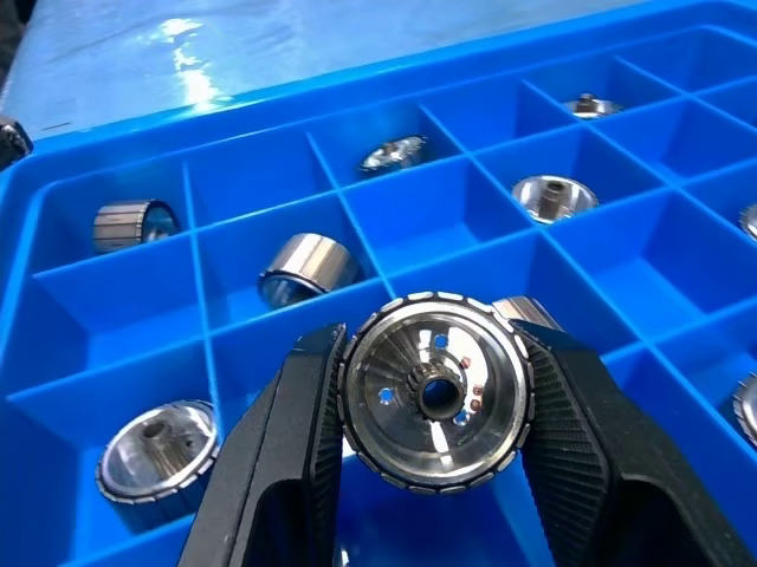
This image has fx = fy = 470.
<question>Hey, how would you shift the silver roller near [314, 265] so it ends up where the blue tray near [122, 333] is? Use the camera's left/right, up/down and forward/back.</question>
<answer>7.5 cm left, 2.5 cm down, 1.8 cm forward</answer>
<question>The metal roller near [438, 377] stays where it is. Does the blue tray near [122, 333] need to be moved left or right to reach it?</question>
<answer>right</answer>
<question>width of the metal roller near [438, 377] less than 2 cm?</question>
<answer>no</answer>
